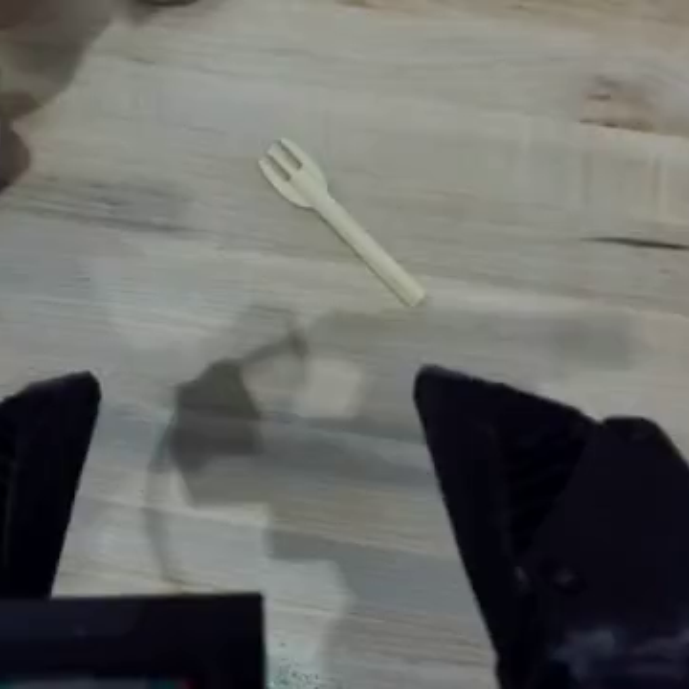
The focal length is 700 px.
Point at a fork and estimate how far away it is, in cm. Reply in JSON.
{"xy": [291, 171], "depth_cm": 36.7}
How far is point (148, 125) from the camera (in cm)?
37.5
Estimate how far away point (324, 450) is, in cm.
36.9
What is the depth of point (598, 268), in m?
0.365
